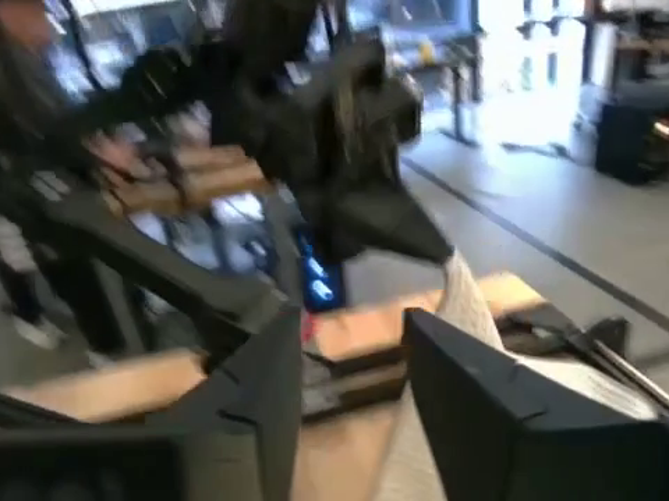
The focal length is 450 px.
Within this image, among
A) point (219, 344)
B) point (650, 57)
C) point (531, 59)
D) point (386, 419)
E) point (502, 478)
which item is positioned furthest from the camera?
point (531, 59)

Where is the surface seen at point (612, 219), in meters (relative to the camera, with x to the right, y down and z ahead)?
(1.649, -0.186, 2.723)

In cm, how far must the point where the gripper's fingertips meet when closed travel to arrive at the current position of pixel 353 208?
16.5

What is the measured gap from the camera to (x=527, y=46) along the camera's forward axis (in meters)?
4.20

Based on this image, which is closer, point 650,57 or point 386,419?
point 386,419

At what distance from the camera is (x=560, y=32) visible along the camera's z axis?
4.08m

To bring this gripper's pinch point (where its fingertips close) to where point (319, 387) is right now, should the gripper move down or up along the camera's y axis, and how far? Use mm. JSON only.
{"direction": "down", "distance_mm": 133}

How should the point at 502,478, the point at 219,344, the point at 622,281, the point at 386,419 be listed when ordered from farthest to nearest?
the point at 622,281, the point at 386,419, the point at 219,344, the point at 502,478

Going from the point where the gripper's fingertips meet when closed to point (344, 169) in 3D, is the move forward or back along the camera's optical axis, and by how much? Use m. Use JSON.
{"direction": "forward", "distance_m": 0.157}

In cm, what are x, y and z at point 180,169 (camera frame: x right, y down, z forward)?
(-47.1, -24.9, 137.4)

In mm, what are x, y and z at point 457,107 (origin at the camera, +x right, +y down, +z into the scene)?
(1206, -1403, 4484)

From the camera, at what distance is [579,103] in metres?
4.08

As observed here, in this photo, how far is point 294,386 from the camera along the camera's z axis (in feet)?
0.27

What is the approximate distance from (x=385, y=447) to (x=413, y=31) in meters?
4.33

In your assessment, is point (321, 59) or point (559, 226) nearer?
point (321, 59)

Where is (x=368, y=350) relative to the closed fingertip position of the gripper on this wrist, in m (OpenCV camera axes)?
(0.033, 0.103, 0.445)

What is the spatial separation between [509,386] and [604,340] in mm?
532

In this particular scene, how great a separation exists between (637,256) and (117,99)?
8.497 feet

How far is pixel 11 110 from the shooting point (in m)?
1.38

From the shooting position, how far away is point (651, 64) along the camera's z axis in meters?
3.37

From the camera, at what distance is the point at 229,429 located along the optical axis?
0.175 ft

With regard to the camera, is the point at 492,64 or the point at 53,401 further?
the point at 492,64

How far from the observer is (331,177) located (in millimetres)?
275

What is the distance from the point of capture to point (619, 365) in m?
0.49

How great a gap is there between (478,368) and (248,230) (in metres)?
2.28

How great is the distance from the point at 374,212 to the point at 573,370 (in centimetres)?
35.0

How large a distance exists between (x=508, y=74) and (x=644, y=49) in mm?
1197
